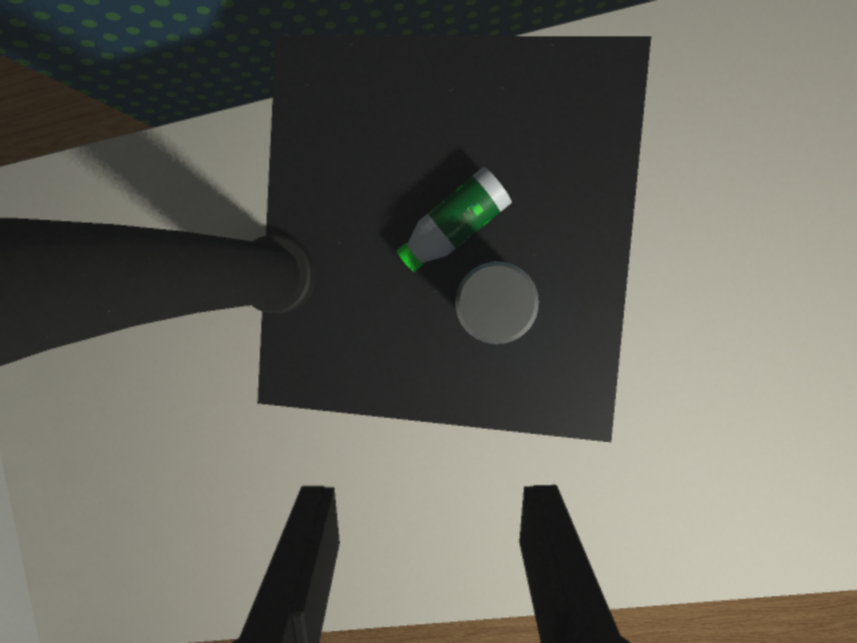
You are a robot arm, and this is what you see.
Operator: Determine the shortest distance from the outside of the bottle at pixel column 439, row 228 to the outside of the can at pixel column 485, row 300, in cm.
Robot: 3.5
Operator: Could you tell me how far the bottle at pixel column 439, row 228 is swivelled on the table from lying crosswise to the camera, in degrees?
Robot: 39
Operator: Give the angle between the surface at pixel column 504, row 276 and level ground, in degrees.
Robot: 0
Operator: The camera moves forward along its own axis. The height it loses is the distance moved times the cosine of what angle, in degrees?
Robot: 9
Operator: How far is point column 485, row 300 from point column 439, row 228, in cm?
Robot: 10.7
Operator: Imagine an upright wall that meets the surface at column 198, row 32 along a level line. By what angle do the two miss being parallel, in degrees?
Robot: 0
